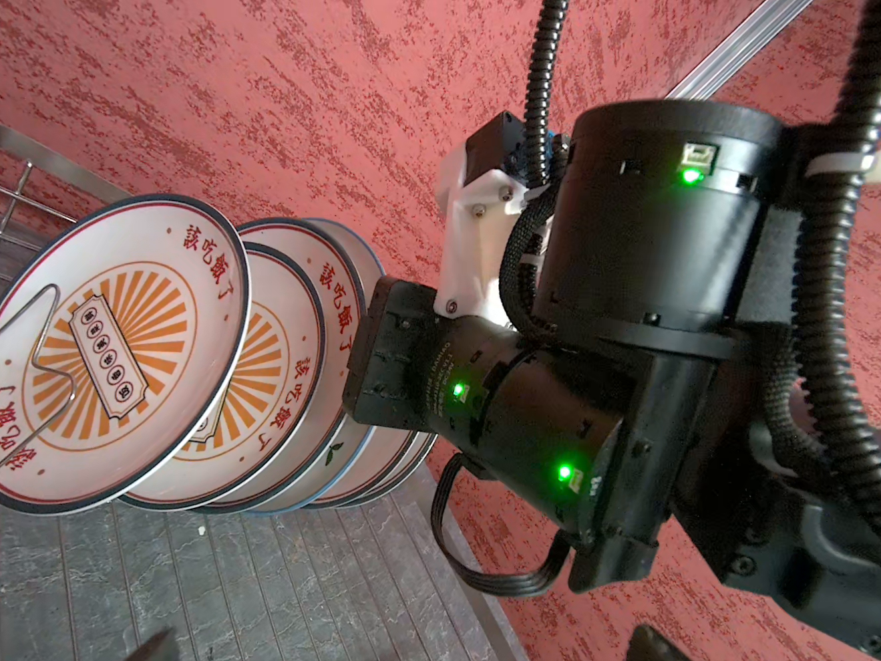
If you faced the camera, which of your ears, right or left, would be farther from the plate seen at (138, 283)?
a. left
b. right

a

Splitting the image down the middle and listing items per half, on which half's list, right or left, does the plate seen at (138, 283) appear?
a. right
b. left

b

